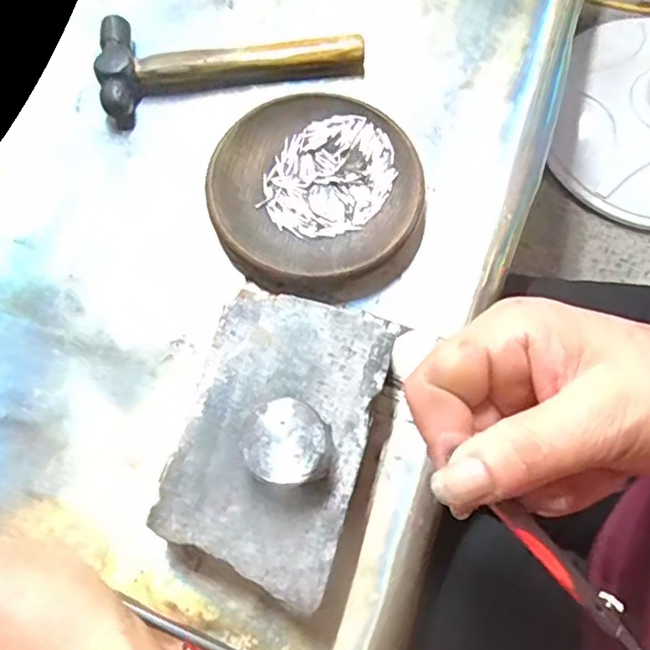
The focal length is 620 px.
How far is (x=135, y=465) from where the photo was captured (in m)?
0.303

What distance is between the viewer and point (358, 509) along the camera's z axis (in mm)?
296

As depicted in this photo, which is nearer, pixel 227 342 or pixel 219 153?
pixel 227 342

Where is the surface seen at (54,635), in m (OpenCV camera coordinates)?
(-0.090, 0.103, 0.206)

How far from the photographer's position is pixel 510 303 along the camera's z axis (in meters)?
0.213

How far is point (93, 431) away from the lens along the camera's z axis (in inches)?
12.07

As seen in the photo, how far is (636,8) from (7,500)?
1.184 metres

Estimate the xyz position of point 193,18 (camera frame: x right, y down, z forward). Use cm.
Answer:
(-8.2, -19.2, 38.9)

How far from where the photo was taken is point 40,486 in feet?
0.976

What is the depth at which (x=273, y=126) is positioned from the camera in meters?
0.350

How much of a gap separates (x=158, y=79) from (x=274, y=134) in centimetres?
7.7

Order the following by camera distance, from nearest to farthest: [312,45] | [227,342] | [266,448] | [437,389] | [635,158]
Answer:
[437,389], [266,448], [227,342], [312,45], [635,158]

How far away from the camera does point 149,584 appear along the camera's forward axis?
284 mm

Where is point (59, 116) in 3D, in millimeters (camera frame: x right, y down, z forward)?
(-156, -123, 365)

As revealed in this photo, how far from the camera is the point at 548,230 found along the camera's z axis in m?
0.926

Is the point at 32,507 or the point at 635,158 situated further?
the point at 635,158

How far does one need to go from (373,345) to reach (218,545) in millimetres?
107

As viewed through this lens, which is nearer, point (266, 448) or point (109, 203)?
point (266, 448)

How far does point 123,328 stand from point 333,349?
11.8cm

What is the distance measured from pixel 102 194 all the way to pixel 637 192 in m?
0.806

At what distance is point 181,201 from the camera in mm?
347

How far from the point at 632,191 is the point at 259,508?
33.14 inches

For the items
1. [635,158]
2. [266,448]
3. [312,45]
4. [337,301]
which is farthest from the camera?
[635,158]
